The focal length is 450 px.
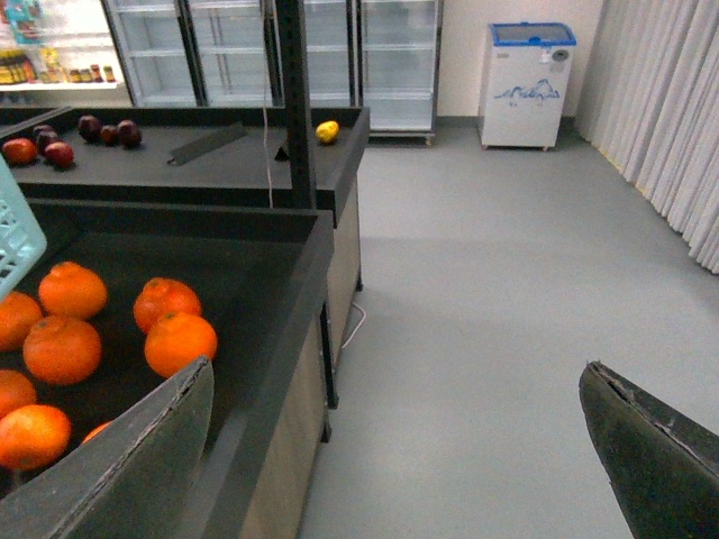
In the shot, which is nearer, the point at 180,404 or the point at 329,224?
the point at 180,404

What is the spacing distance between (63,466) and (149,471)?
13 mm

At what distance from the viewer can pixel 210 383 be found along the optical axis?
0.324ft

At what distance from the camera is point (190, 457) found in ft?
0.289

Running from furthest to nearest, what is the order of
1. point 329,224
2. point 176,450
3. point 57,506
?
point 329,224
point 176,450
point 57,506

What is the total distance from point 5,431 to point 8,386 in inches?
3.74

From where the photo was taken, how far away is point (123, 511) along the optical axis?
0.225 ft

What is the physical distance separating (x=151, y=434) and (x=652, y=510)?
3.47 inches

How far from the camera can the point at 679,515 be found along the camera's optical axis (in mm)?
73

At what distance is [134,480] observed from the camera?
0.071 m

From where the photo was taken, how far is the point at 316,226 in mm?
850

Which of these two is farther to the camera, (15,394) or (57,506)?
(15,394)

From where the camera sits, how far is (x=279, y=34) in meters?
0.809

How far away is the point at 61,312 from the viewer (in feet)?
2.367

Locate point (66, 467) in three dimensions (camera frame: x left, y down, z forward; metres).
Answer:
(0.043, 0.028, 0.065)

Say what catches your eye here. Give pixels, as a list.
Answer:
- floor [506,281]

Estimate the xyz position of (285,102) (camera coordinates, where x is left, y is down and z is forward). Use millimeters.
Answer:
(144, -337, 872)

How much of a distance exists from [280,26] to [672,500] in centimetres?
89.7
